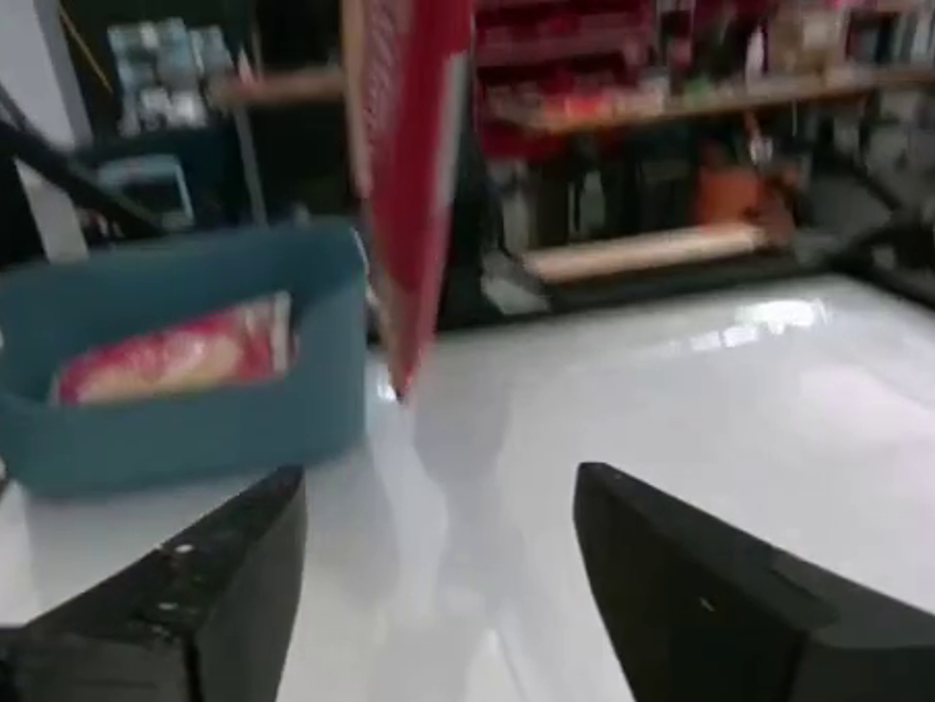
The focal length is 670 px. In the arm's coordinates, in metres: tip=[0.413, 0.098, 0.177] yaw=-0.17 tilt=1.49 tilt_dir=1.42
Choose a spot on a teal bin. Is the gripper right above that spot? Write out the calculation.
Teal bin: at (157, 422)
Going straight down, the gripper lands: below the picture
Offset right in the picture ≈ -0.159 m
Offset up in the picture ≈ 0.253 m
Picture right, in the arm's axes = (cos(yaw), sin(yaw)) = (cos(-0.17), sin(-0.17)) = (0.986, -0.169)
Picture up, in the arm's axes = (-sin(yaw), cos(yaw)) = (0.169, 0.986)
Move = offset right * picture right + offset up * picture up = -0.159 * (0.986, -0.169) + 0.253 * (0.169, 0.986) = (-0.114, 0.276) m
Goal = tip + move = (0.413, 0.098) + (-0.114, 0.276) = (0.299, 0.374) m
Distance to move = sqrt((-0.114)^2 + 0.276^2) = 0.299 m
Lined up (within 0.02 m)? 0.299 >= 0.02, so no
